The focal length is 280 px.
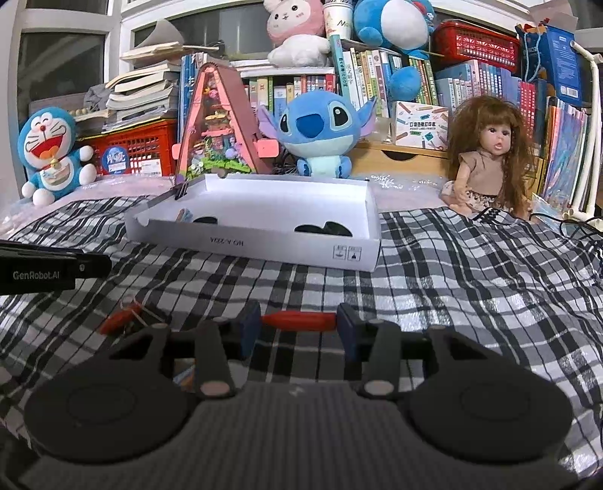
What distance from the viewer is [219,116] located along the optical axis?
46.7cm

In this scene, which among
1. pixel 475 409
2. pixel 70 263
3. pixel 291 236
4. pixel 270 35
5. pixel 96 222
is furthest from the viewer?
pixel 270 35

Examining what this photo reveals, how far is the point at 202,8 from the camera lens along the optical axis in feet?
2.004

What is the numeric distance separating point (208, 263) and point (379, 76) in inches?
21.07

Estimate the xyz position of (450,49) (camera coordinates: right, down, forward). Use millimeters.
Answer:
(350, -438, 462)

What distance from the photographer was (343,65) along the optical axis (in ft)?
1.683

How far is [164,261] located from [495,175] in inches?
21.56

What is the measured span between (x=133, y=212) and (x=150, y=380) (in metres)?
0.323

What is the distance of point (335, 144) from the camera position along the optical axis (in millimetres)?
444

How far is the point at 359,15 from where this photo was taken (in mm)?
471

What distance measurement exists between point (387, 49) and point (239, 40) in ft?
1.621

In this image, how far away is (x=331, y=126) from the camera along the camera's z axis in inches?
16.68

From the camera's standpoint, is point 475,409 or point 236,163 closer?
point 475,409

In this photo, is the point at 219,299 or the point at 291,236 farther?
the point at 291,236

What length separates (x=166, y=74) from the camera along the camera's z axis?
0.491 metres

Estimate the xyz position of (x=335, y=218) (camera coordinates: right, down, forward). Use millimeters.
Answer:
(51, -29, 381)

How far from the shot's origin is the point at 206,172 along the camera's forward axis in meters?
0.504

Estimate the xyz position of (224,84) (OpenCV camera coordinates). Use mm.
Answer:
(-128, -269, 419)

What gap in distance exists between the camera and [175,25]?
0.683 meters

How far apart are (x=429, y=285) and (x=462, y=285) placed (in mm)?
42

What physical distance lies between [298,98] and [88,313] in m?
0.441

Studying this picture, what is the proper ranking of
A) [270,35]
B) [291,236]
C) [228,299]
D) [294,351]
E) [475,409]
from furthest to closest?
[270,35] → [291,236] → [228,299] → [294,351] → [475,409]
